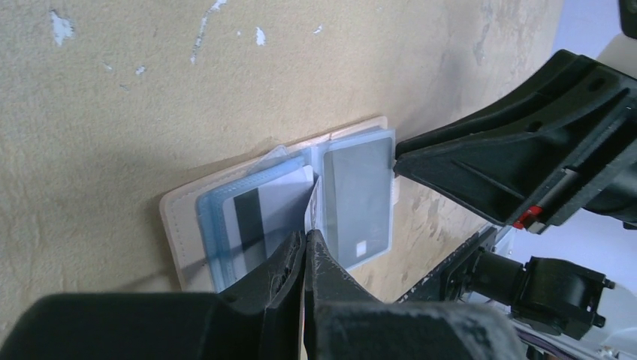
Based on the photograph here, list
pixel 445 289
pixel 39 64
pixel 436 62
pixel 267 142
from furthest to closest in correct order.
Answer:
pixel 445 289
pixel 436 62
pixel 267 142
pixel 39 64

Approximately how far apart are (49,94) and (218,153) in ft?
0.195

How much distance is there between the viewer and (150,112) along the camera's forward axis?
0.381 feet

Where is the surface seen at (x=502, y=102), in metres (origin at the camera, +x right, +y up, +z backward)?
(0.116, 0.053, -0.208)

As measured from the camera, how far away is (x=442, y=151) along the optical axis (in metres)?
0.198

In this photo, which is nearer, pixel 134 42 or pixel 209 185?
pixel 134 42

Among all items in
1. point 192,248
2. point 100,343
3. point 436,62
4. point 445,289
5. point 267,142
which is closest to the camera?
point 100,343

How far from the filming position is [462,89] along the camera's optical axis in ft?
1.035

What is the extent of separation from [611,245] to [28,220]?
2.579 ft

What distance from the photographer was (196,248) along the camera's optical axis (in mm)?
135

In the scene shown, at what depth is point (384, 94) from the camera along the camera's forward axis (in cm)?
22.1

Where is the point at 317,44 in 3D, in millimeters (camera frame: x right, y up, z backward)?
(-3, 71, -166)

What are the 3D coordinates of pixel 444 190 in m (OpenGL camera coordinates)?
(0.080, -0.005, -0.213)

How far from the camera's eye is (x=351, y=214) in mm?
203

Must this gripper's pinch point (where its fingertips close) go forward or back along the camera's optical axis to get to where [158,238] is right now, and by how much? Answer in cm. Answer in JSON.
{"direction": "back", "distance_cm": 1.8}

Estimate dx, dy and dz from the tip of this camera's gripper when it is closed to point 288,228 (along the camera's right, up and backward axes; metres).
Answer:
(-0.010, 0.002, -0.016)

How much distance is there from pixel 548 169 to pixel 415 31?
12.8 cm

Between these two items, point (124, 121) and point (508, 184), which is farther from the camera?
point (508, 184)

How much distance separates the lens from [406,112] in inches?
9.72

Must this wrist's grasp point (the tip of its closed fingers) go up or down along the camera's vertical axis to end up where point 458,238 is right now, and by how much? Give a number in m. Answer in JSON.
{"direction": "down", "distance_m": 0.049}

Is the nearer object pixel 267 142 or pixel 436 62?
pixel 267 142

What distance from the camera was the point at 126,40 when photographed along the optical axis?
10.5 cm

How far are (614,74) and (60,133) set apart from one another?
9.27 inches

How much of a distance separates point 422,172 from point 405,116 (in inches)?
2.28

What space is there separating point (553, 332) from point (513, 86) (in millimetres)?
316

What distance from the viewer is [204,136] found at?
134 mm

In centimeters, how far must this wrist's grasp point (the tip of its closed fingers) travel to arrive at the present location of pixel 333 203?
4.8
